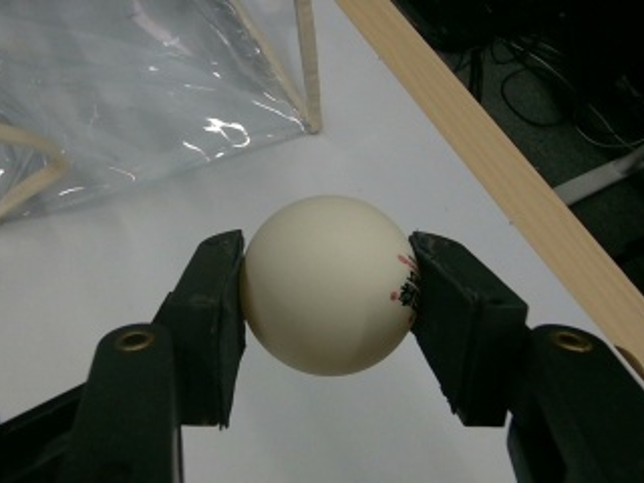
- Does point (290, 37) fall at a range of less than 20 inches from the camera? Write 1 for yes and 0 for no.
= 1
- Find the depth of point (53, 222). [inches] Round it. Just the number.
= 10
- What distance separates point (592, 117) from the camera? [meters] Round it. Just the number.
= 1.55
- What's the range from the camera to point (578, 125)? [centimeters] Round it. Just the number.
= 153
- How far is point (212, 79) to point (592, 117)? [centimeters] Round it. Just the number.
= 160
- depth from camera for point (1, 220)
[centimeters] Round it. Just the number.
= 25
